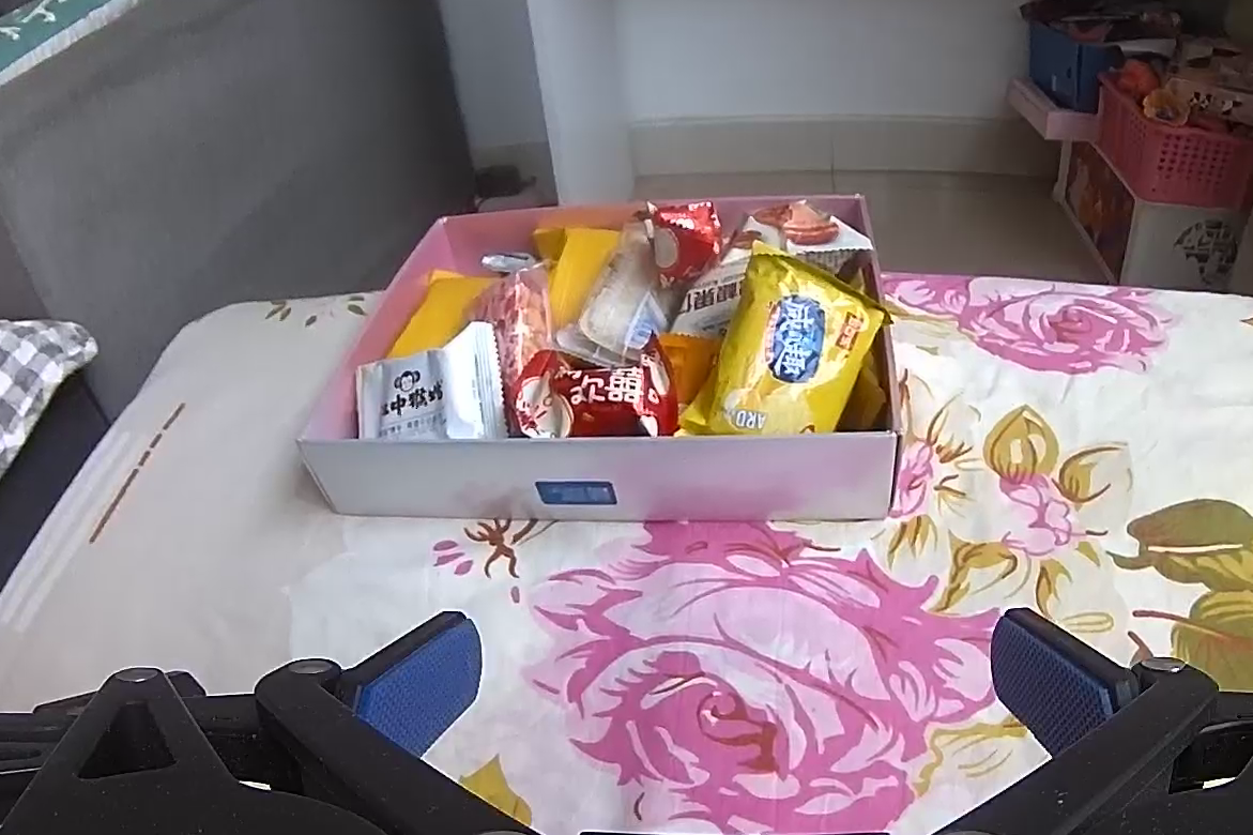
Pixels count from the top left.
Question: A person stands opposite the camera, facing it. Is 'reach right from the white monkey-print packet at (x=432, y=396)' the right advice for getting the yellow packet at (x=801, y=343)?
Answer: no

Question: If this picture were rotated 180 degrees, would the red packet at (x=593, y=396) end up to the right or left of the yellow packet at (x=801, y=343)?
Answer: right

Question: Which side of the photo is the flowered cloth at (x=1112, y=455) on, left or right?
Answer: right

